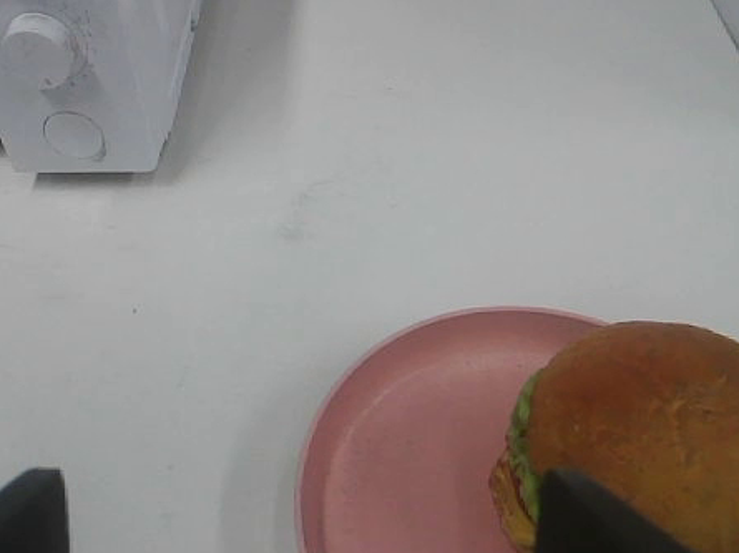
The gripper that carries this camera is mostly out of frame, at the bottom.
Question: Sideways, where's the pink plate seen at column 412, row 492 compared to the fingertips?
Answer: 5.4 cm right

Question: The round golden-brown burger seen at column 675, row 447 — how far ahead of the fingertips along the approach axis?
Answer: 13.9 cm

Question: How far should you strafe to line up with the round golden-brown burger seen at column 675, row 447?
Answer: 12.6 cm right

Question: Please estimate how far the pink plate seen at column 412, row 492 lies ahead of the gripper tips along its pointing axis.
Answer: 22.2 cm

